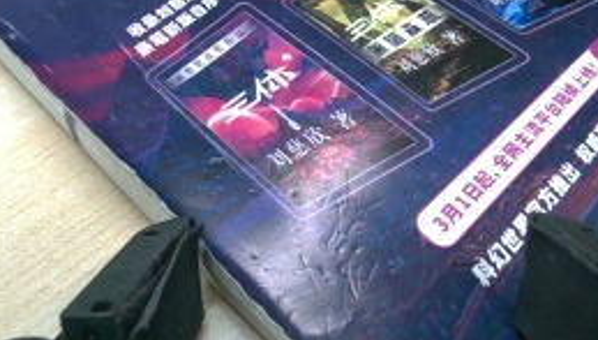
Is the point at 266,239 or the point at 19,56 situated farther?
the point at 19,56

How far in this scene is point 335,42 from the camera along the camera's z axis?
0.131 meters

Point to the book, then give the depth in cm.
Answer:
(409, 109), 11.8 cm

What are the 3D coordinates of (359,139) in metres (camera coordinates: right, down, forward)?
(0.013, -0.006, 0.109)

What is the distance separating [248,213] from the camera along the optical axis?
96 mm

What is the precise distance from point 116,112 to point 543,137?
0.096 metres

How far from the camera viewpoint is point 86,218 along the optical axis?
0.116 m

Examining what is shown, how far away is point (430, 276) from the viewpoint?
9.2 cm

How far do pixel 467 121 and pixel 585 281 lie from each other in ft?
0.177

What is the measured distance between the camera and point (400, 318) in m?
0.087

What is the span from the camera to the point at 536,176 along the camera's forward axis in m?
0.108

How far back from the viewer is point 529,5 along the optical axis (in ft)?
0.504

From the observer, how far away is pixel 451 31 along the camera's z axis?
14.1cm

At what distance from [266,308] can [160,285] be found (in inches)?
0.87

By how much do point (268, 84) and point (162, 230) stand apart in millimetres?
47

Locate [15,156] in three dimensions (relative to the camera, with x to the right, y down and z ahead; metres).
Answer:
(-0.069, -0.003, 0.124)

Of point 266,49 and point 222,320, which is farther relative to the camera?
point 266,49
